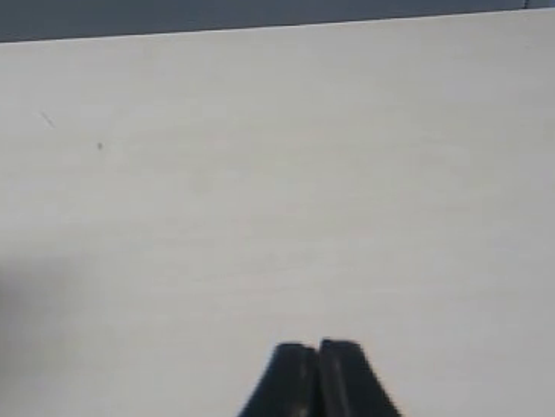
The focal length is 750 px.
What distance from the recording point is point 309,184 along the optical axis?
47.0 centimetres

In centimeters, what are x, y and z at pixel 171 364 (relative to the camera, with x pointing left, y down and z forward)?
(5.0, 7.3, 35.7)

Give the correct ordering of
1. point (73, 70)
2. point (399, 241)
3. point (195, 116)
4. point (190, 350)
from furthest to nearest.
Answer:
point (73, 70), point (195, 116), point (399, 241), point (190, 350)

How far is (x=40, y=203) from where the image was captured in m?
0.462

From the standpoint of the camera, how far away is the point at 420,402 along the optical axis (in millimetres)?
333

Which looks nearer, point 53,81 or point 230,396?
point 230,396

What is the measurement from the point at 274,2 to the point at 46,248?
507 mm

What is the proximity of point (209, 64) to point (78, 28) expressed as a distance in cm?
28.7

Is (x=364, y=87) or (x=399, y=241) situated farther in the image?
(x=364, y=87)

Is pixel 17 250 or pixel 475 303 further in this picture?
pixel 17 250

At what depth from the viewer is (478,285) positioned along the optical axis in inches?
15.43

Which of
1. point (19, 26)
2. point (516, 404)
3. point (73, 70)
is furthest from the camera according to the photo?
point (19, 26)

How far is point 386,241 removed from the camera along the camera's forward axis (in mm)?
423

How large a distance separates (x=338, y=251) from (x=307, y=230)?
0.025 meters

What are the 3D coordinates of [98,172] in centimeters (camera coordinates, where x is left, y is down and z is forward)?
(11.4, -2.3, 48.7)

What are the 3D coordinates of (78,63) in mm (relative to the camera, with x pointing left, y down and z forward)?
(159, -117, 612)

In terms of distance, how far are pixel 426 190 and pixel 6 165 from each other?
269mm

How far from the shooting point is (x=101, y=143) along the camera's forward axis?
1.690 feet

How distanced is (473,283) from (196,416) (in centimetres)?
16.0

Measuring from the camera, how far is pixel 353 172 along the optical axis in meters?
0.479

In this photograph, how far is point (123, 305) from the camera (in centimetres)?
39.0

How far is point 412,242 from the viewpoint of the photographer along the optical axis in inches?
16.57

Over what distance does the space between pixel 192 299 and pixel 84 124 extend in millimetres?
201
